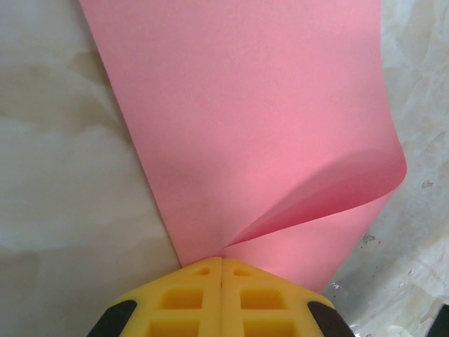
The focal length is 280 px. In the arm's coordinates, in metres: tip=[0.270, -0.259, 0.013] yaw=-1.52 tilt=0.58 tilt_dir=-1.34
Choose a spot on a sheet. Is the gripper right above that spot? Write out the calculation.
Sheet: pixel (246, 105)
Where the gripper would land: (219, 268)
Error right in the image ≈ 0.010 m
Error up in the image ≈ 0.055 m
Image right, in the arm's axes = (cos(yaw), sin(yaw)) = (cos(-1.52), sin(-1.52)) = (0.051, -0.999)
Image up, in the arm's axes = (-sin(yaw), cos(yaw)) = (0.999, 0.051)
Move = error right * image right + error up * image up = 0.010 * (0.051, -0.999) + 0.055 * (0.999, 0.051) = (0.055, -0.007) m
Goal = tip + move = (0.270, -0.259) + (0.055, -0.007) = (0.325, -0.266) m
Length of the move = sqrt(0.055^2 + (-0.007)^2) = 0.055 m
Lined up (within 0.02 m)? 0.055 >= 0.02, so no
